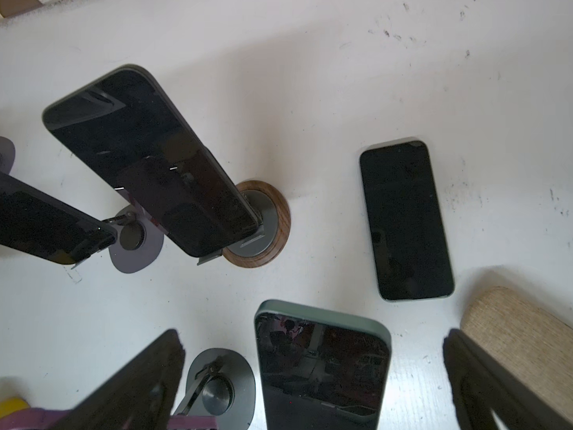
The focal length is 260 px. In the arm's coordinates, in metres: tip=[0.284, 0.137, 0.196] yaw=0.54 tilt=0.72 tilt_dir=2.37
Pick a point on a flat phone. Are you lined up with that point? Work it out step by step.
Flat phone: pixel (405, 222)
Going straight down, the gripper lands at: (326, 321)
Offset right in the picture ≈ 0.058 m
Offset up in the picture ≈ 0.060 m
Picture right, in the arm's axes = (cos(yaw), sin(yaw)) = (cos(0.54), sin(0.54)) = (0.858, 0.514)
Picture up, in the arm's axes = (-sin(yaw), cos(yaw)) = (-0.514, 0.858)
Move = offset right · picture right + offset up · picture up = 0.058 · (0.858, 0.514) + 0.060 · (-0.514, 0.858) = (0.019, 0.081) m
Goal = tip + move = (0.284, 0.137) + (0.019, 0.081) = (0.303, 0.218) m
Distance to move = √(0.019² + 0.081²) = 0.083 m
Lined up (within 0.02 m)? 0.083 ≥ 0.02, so no
